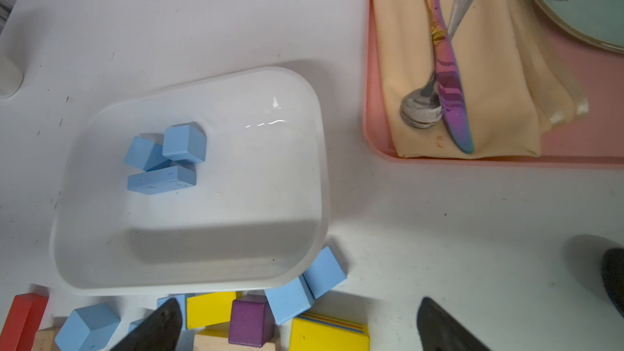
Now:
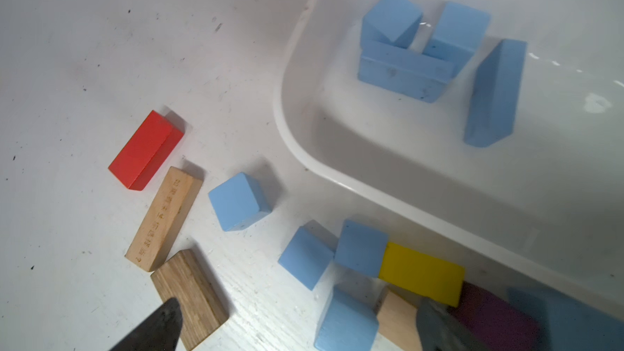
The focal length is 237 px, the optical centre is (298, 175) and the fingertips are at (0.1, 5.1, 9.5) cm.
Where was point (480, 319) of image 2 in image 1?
[233, 324]
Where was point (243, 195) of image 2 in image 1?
[76, 327]
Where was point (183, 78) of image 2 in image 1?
[40, 255]
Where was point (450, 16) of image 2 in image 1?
[167, 137]
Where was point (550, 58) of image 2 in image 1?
[232, 127]
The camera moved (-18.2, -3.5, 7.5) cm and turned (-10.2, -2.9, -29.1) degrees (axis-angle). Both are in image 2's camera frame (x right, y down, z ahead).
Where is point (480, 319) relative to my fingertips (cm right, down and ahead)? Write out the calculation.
Match in image 1: (233, 324)
Lens distortion: small
With the camera's turn undone = (233, 324) rotated by (10.2, 2.9, 29.1) degrees = (201, 229)
Disparity in x = 201 - 480 = -279 px
Pixels from centre = 201 - 298 = -97 px
Depth = (focal length * move right - pixels from centre * move ahead) / disparity = (237 * (-18.2) - (-97) * 7.5) / (-279) = (-4313.4 - (-727.5)) / (-279) = -3585.9 / (-279) = 12.9 cm
Right of the camera ~ 9.9 cm
Down from the camera ~ 7.4 cm
From the fingertips = (right, down, depth) - fingertips = (9.9, 7.4, 12.9) - (0.1, 5.1, 9.5) = (9.8, 2.3, 3.4) cm
Between the fingers? no
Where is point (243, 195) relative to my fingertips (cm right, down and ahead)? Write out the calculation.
Match in image 1: (76, 327)
Lens distortion: small
With the camera's turn undone = (76, 327) rotated by (10.2, 2.9, 29.1) degrees = (76, 161)
Disparity in x = 76 - 243 = -167 px
Pixels from centre = 76 - 298 = -222 px
Depth = (focal length * move right - pixels from centre * move ahead) / disparity = (237 * (-18.2) - (-222) * 7.5) / (-167) = (-4313.4 - (-1665)) / (-167) = -2648.4 / (-167) = 15.9 cm
Right of the camera = (x - centre x) * depth / focal length = (243 - 298) * 15.9 / 237 = -3.7 cm
Down from the camera = (y - centre y) * depth / focal length = (195 - 175) * 15.9 / 237 = 1.3 cm
From the fingertips = (right, down, depth) - fingertips = (-3.7, 1.3, 15.9) - (0.1, 5.1, 9.5) = (-3.8, -3.8, 6.4) cm
Between the fingers? no
